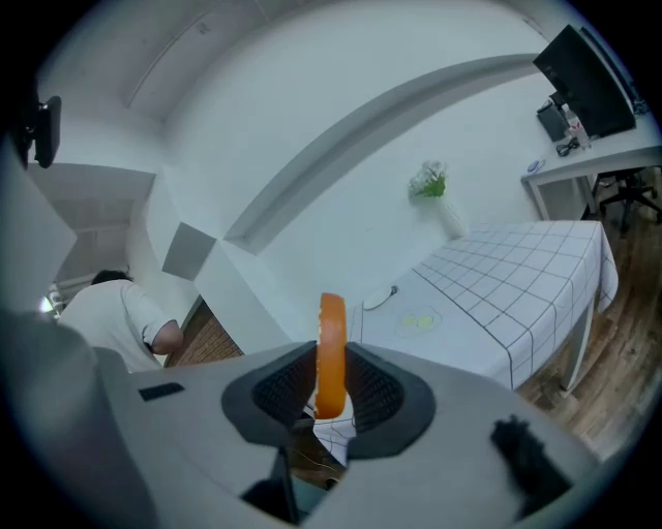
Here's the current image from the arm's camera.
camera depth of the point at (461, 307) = 308 mm.
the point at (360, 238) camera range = 737 mm.
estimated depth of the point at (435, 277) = 504 mm.
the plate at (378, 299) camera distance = 679 mm.
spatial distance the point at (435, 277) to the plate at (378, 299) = 268 mm.
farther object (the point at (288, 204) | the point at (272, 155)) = The point at (288, 204).
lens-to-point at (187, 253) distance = 662 mm.
